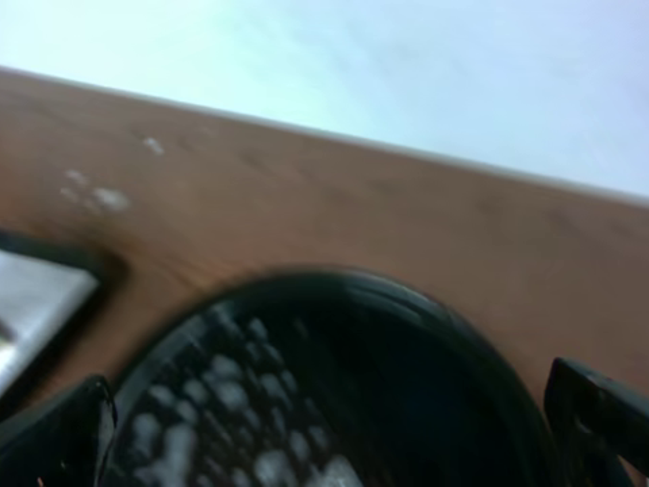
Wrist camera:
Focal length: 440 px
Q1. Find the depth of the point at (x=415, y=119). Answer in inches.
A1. Close to 23.7 inches.

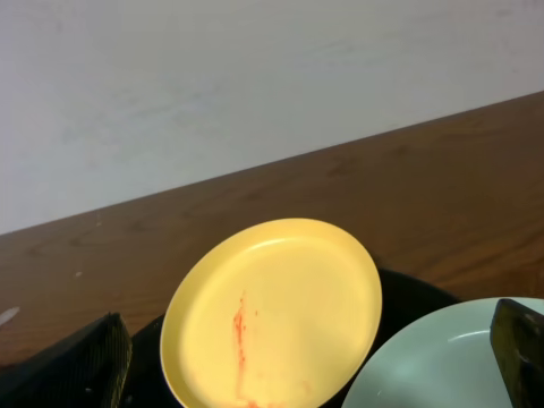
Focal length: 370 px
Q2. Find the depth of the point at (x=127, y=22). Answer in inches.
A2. Close to 20.4 inches.

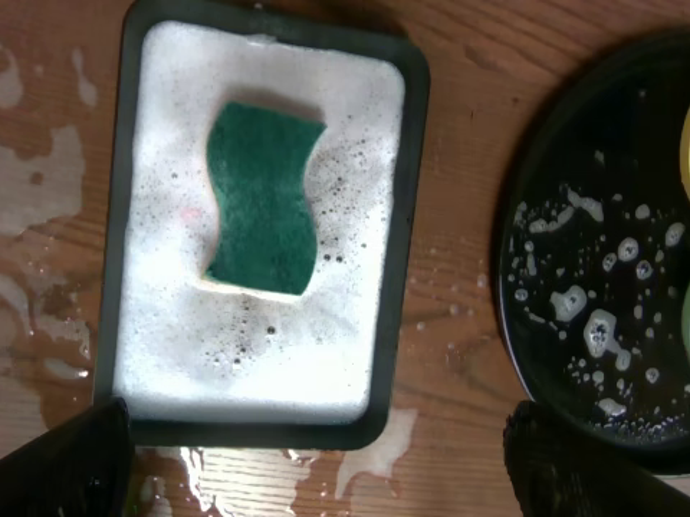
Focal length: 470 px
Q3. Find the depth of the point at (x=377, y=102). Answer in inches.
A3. Close to 12.7 inches.

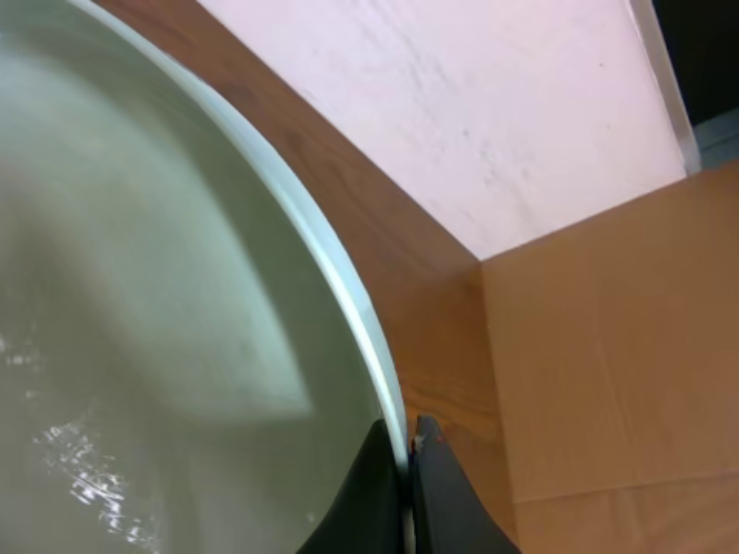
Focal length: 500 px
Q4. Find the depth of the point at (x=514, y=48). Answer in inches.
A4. Close to 23.1 inches.

